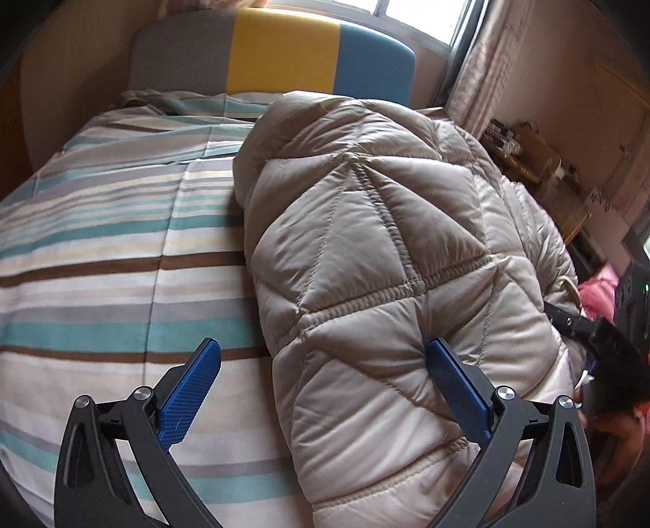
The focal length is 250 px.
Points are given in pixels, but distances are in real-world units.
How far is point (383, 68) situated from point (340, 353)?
1.067 metres

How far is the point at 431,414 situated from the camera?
0.283 feet

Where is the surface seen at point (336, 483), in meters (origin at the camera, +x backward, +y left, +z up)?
(-0.071, -0.004, -0.082)

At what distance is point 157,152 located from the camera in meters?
0.340

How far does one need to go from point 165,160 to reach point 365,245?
408 millimetres

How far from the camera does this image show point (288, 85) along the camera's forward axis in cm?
66.8

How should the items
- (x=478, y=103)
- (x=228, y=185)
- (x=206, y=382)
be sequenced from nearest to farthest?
(x=206, y=382) → (x=228, y=185) → (x=478, y=103)

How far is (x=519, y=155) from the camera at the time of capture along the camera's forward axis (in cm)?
123.1

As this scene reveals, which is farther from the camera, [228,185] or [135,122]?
[135,122]

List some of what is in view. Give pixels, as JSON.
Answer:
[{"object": "striped bedspread", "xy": [102, 252]}]

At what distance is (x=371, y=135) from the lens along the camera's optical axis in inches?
5.10

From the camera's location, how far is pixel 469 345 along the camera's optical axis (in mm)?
101

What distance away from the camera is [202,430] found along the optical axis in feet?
0.359

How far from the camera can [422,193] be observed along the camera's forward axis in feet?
0.381

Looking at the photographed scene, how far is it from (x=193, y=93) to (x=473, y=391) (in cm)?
89.0

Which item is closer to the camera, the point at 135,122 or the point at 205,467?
the point at 205,467

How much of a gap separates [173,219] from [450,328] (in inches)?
9.82

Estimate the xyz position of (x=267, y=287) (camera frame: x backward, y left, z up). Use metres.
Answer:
(-0.125, 0.029, -0.009)
